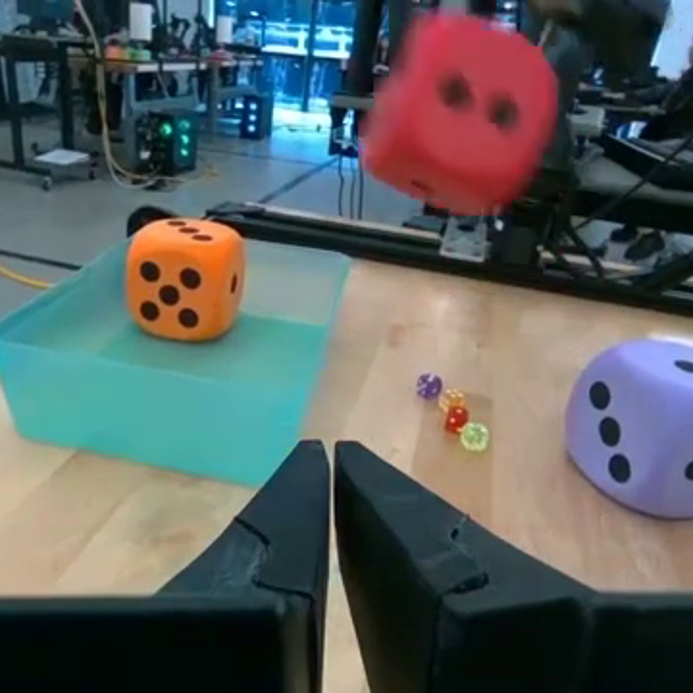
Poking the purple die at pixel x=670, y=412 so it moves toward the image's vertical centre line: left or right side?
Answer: right
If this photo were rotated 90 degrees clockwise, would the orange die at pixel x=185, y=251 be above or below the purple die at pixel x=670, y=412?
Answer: above
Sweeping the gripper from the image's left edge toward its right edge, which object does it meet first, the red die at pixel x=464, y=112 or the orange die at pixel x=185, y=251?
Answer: the orange die
